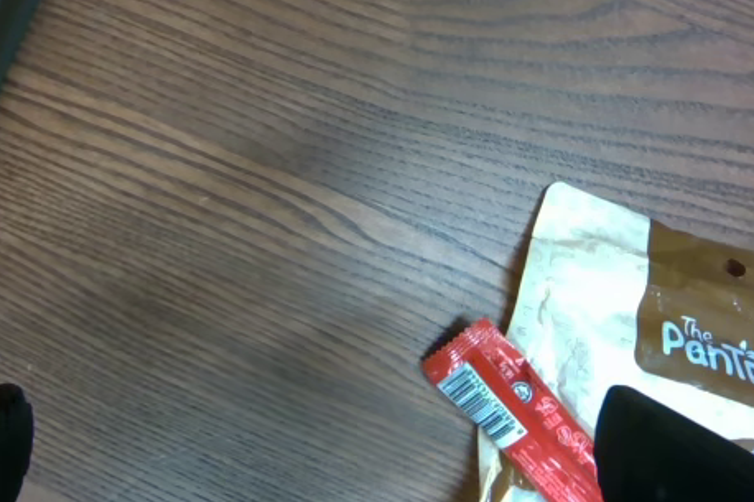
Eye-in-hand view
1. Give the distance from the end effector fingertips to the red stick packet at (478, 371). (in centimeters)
~13.1 cm.
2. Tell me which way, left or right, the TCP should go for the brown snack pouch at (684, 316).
Right.
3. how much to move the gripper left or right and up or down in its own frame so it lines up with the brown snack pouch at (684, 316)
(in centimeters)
Right by 14.3 cm; down by 4.6 cm.
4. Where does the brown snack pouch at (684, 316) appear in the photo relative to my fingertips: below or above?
Above.
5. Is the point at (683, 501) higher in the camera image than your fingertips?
No.
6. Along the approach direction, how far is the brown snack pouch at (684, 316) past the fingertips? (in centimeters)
~9.4 cm.
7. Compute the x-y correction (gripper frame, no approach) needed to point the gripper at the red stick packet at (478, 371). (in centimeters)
Right by 6.7 cm; down by 6.8 cm.
